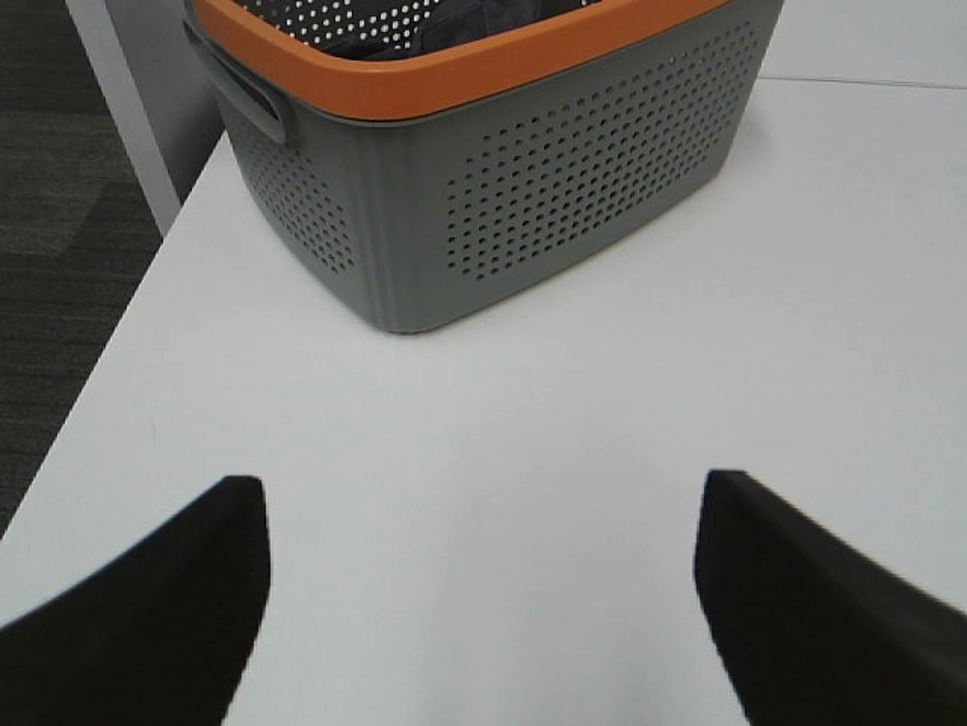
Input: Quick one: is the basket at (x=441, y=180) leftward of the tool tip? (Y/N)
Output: Y
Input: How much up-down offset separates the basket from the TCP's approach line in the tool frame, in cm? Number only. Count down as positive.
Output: -0.8
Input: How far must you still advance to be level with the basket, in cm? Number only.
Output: 28.3
